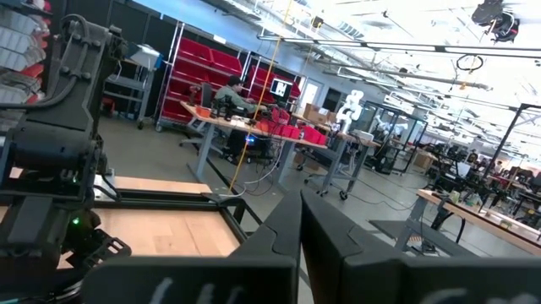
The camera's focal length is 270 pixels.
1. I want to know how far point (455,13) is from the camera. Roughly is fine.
Approximately 3.5 meters
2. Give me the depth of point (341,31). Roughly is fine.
Approximately 4.6 meters
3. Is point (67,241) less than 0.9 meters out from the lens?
Yes
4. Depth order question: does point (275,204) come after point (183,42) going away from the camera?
No
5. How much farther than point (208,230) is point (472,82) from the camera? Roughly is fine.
Approximately 3.7 meters
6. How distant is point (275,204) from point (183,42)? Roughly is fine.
Approximately 2.7 meters
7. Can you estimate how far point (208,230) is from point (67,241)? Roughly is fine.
Approximately 0.4 meters
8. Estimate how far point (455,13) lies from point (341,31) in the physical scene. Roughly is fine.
Approximately 1.6 meters
